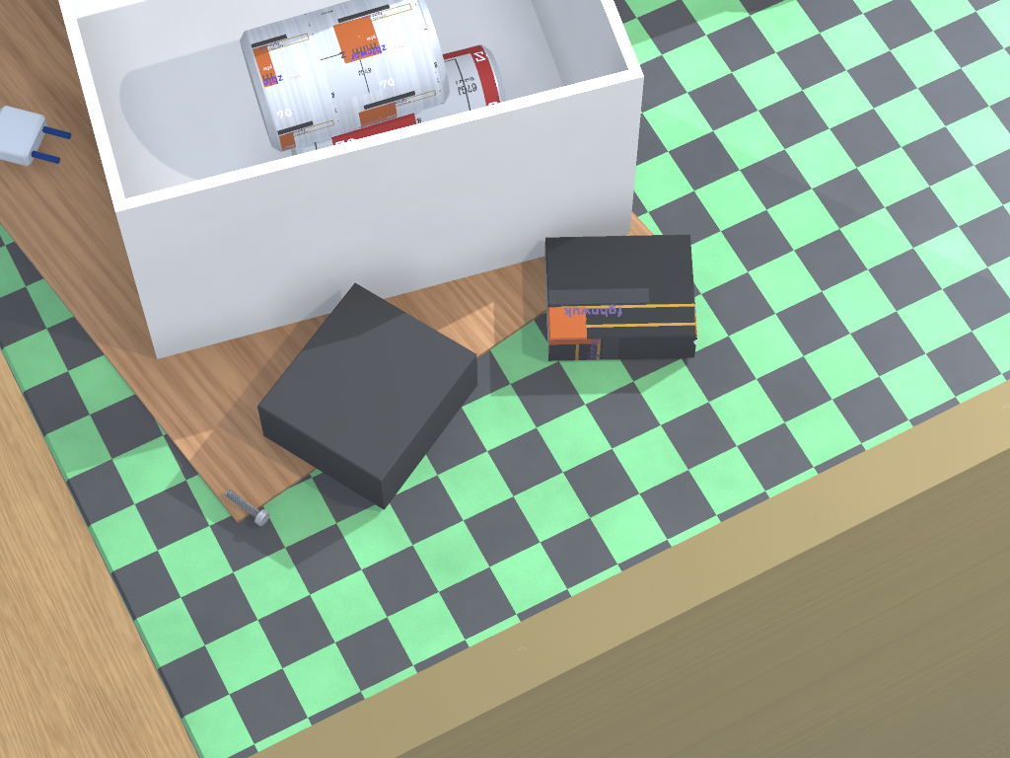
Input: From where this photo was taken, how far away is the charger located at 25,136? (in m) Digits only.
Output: 1.47
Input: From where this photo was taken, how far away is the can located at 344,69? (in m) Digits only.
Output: 1.36
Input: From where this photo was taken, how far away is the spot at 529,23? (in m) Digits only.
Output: 1.53
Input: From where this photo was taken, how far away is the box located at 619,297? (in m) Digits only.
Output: 1.40
